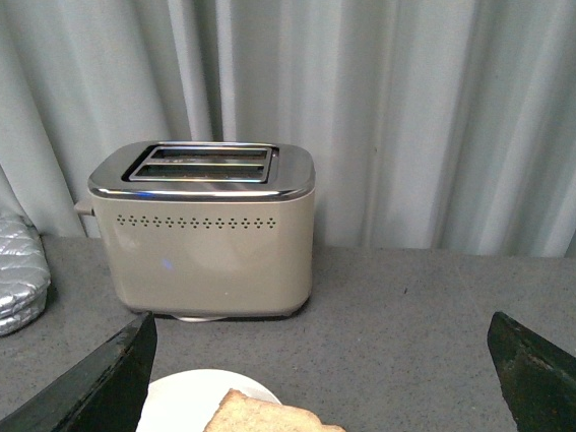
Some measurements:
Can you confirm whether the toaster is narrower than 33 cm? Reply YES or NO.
YES
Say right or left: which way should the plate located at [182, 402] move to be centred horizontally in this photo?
right
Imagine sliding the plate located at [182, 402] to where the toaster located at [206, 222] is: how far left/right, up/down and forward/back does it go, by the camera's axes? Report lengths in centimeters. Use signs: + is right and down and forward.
(+2.2, -18.2, +1.7)
